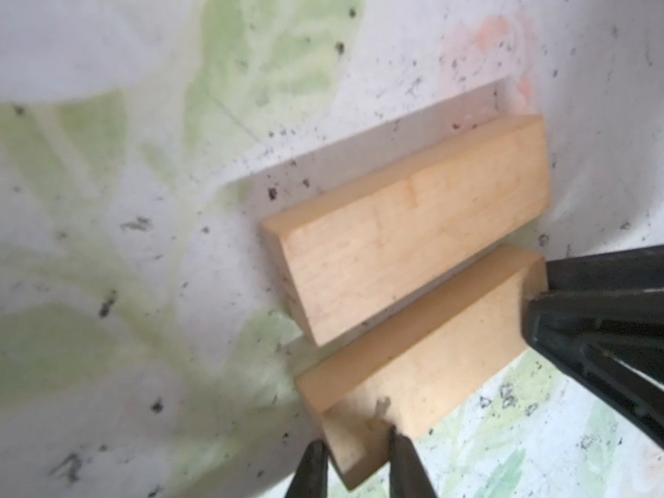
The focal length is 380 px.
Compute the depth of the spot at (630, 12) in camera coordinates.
About 12.3 cm
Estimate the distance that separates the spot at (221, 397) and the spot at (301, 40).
About 7.4 cm
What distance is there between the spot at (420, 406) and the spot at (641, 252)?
About 7.0 cm
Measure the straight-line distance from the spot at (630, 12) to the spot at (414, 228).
About 11.6 cm
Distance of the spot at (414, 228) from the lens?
About 8.4 cm
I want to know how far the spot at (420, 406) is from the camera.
About 9.6 cm
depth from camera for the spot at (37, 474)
About 7.7 cm
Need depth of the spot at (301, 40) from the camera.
About 8.0 cm
